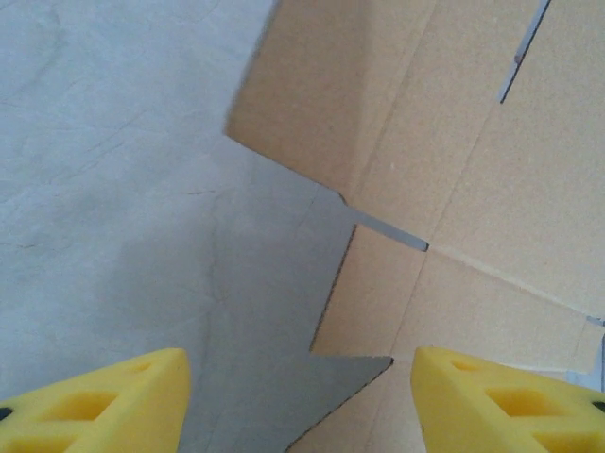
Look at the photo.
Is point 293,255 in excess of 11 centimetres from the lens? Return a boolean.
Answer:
true
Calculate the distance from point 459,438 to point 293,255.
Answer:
about 19 centimetres
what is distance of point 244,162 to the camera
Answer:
about 26 centimetres
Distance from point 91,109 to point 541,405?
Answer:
about 25 centimetres
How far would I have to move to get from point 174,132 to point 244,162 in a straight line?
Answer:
about 5 centimetres
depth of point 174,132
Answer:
about 24 centimetres
